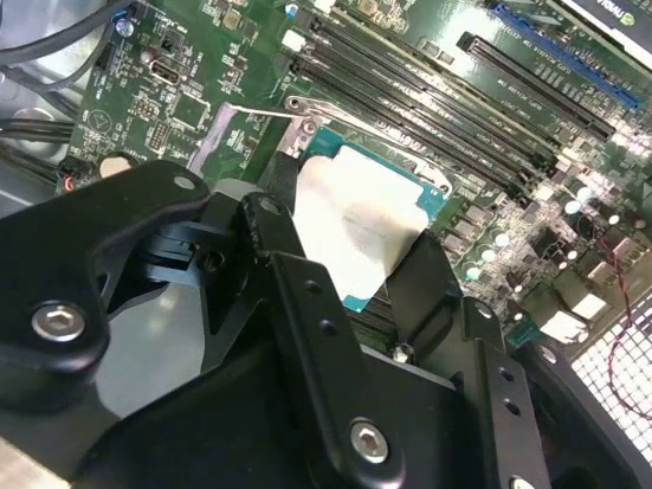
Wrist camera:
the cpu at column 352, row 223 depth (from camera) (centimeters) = 14.0
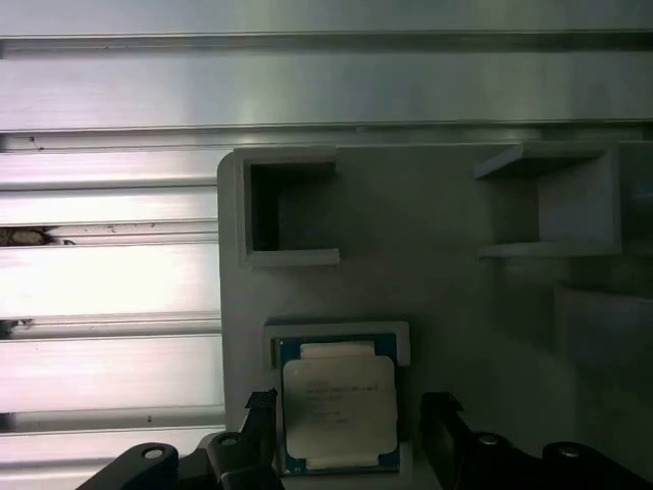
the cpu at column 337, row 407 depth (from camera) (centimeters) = 15.3
